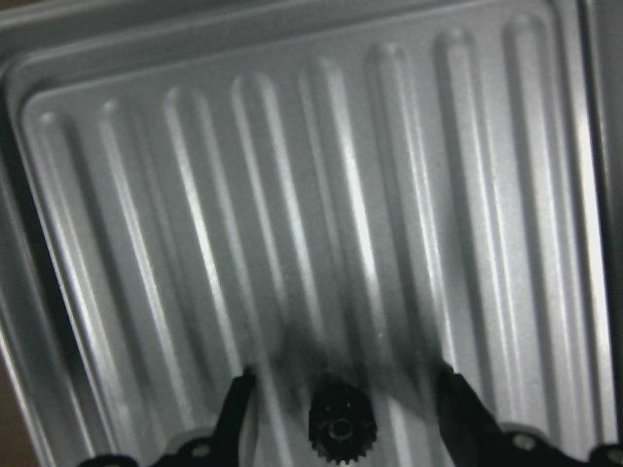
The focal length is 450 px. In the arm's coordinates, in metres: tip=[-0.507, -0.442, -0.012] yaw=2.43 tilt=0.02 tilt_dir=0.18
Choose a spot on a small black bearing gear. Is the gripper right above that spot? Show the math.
Small black bearing gear: pixel (343, 425)
Spot straight below the gripper: (347, 399)
Gap right in the picture ≈ -0.002 m
Gap up in the picture ≈ 0.001 m
Picture right, in the arm's axes = (cos(yaw), sin(yaw)) = (cos(2.43), sin(2.43)) = (-0.757, 0.653)
Picture up, in the arm's axes = (-sin(yaw), cos(yaw)) = (-0.653, -0.757)
Move = gap right × picture right + gap up × picture up = -0.002 × (-0.757, 0.653) + 0.001 × (-0.653, -0.757) = (0.001, -0.002) m
Goal = tip + move = (-0.507, -0.442) + (0.001, -0.002) = (-0.506, -0.444) m
Length of the move = √(0.001² + (-0.002)²) = 0.002 m
Lined up (within 0.02 m)? 0.002 < 0.02, so yes
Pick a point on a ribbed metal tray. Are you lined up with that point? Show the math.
Ribbed metal tray: pixel (297, 190)
Spot straight below the gripper: (347, 399)
Gap right in the picture ≈ -0.016 m
Gap up in the picture ≈ 0.075 m
Picture right, in the arm's axes = (cos(yaw), sin(yaw)) = (cos(2.43), sin(2.43)) = (-0.757, 0.653)
Picture up, in the arm's axes = (-sin(yaw), cos(yaw)) = (-0.653, -0.757)
Move = gap right × picture right + gap up × picture up = -0.016 × (-0.757, 0.653) + 0.075 × (-0.653, -0.757) = (-0.037, -0.067) m
Goal = tip + move = (-0.507, -0.442) + (-0.037, -0.067) = (-0.544, -0.509) m
Length of the move = √((-0.037)² + (-0.067)²) = 0.077 m
Lined up (within 0.02 m)? 0.077 ≥ 0.02, so no
